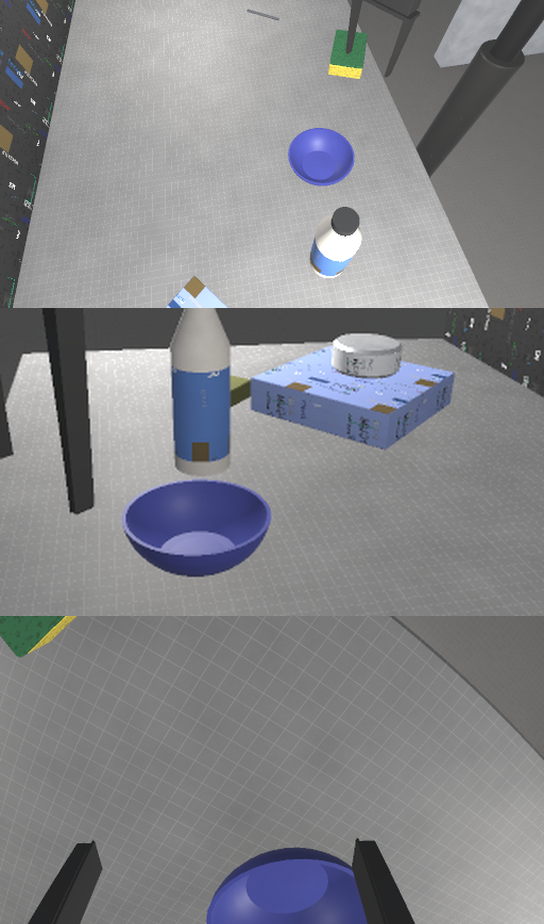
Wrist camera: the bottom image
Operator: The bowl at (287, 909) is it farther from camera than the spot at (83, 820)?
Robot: yep
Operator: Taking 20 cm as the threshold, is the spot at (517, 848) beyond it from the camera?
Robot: yep
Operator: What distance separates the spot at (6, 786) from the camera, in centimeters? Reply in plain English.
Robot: From the viewpoint of this photo, the spot at (6, 786) is 24.4 cm away.
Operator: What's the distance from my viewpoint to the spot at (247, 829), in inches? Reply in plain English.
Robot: The spot at (247, 829) lies at roughly 10.7 in from the camera.
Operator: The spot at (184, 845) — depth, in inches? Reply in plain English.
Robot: The depth of the spot at (184, 845) is 10.8 in.
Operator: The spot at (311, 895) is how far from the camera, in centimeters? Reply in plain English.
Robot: From the viewpoint of this photo, the spot at (311, 895) is 30.0 cm away.
